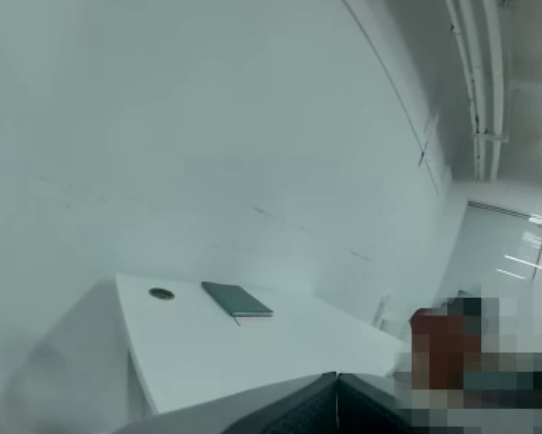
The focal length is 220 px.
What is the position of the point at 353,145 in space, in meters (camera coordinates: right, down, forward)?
(0.443, -0.421, 1.229)

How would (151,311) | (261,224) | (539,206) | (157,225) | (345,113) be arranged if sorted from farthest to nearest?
1. (539,206)
2. (345,113)
3. (261,224)
4. (157,225)
5. (151,311)

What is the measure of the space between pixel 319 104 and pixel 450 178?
3055 millimetres

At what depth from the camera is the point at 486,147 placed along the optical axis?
2.070 m

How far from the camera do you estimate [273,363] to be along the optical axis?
0.440 metres

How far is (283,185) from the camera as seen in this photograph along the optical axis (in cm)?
98.8

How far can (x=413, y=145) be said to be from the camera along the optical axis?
68.80 inches

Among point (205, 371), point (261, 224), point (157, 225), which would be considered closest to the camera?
point (205, 371)

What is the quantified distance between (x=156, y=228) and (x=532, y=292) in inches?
154.69

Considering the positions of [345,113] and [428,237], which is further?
[428,237]

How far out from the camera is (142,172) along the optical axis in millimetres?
678

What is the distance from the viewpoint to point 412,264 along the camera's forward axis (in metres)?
2.210

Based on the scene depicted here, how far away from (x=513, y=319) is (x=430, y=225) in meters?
1.834

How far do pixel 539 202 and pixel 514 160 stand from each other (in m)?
0.753

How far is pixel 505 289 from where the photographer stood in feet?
6.021

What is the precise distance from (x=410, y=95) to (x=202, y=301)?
204.5 centimetres

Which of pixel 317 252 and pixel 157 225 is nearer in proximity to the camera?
pixel 157 225

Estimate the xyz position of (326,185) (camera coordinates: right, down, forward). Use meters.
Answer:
(0.278, -0.167, 1.150)

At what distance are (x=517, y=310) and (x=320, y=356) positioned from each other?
3366 mm

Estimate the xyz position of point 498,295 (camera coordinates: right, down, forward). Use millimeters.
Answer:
(3039, 929, 1887)

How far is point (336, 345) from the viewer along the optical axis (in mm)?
609

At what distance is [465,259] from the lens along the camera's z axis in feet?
7.775

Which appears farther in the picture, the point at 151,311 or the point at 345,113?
the point at 345,113
